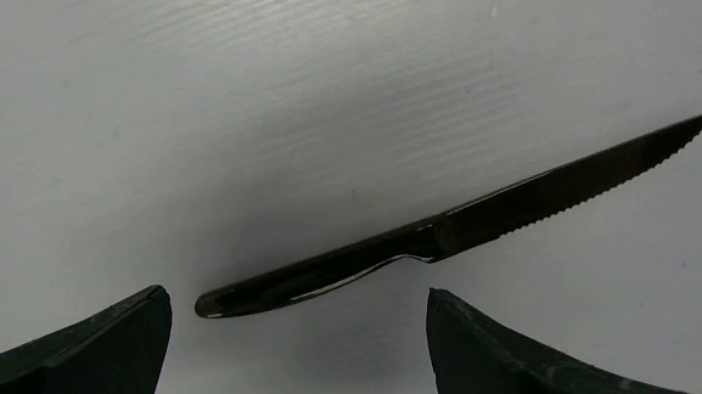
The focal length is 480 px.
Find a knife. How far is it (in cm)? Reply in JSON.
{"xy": [432, 240], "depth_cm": 20.1}
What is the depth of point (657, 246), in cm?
20.1
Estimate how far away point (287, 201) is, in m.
0.197
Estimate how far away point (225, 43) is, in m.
0.174
